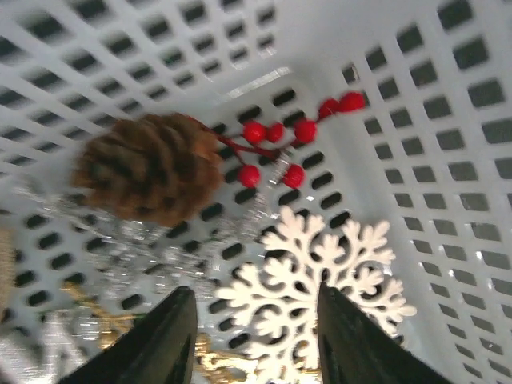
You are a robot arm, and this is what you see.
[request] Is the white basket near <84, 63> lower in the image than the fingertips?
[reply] no
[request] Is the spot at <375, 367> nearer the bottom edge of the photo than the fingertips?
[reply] yes
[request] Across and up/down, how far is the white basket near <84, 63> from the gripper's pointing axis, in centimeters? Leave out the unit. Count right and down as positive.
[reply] -4.4, -6.7
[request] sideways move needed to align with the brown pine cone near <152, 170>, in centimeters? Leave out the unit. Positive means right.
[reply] -3.1
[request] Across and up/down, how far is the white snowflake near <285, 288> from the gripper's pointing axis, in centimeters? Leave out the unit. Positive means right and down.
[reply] +1.1, +2.2
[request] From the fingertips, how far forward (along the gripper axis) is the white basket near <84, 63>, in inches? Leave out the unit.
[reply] 0.5
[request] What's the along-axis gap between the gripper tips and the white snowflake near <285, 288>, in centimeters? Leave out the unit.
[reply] 3.1
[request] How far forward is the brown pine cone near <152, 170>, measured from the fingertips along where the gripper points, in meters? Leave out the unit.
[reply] 0.013
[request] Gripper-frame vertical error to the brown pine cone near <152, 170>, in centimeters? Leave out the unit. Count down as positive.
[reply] -3.8
